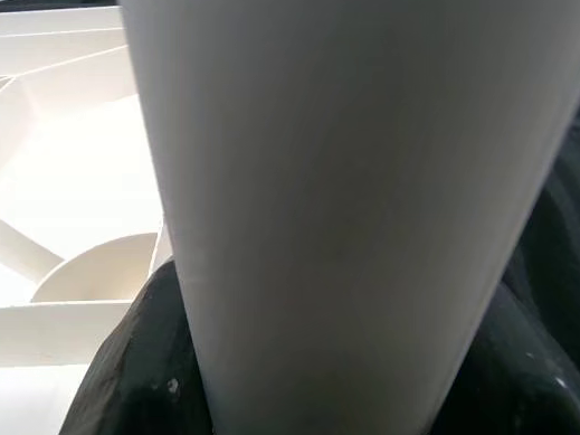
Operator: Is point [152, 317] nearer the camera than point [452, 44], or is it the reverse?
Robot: Point [452, 44]
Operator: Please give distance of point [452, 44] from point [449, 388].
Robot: 4.5 cm
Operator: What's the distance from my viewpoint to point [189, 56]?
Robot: 4.5 cm
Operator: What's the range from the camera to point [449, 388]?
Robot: 6.3 cm
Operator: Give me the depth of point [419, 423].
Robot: 6.3 cm
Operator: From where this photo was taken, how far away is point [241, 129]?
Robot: 4.7 cm
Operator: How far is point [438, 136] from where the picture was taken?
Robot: 4.7 cm
